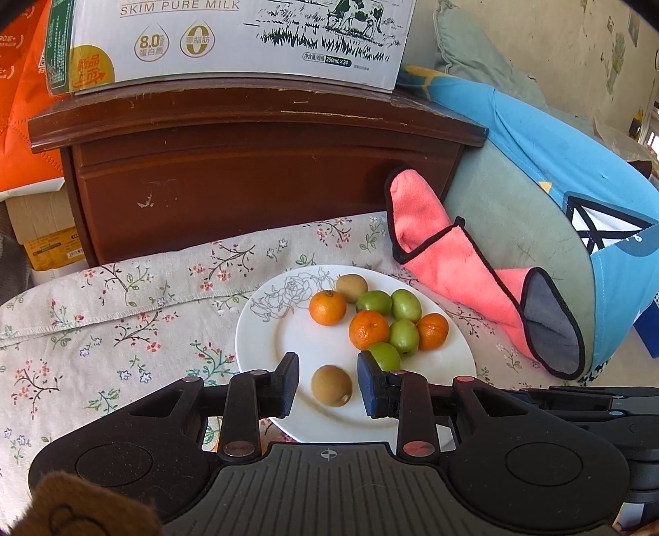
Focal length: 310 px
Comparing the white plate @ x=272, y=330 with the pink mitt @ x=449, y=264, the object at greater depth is the pink mitt.
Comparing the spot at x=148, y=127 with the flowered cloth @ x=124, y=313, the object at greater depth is the flowered cloth @ x=124, y=313.
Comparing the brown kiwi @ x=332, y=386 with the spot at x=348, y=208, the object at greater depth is the spot at x=348, y=208.
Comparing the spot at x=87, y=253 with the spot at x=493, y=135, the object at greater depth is the spot at x=493, y=135.
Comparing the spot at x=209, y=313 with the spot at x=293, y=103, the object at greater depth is the spot at x=209, y=313.
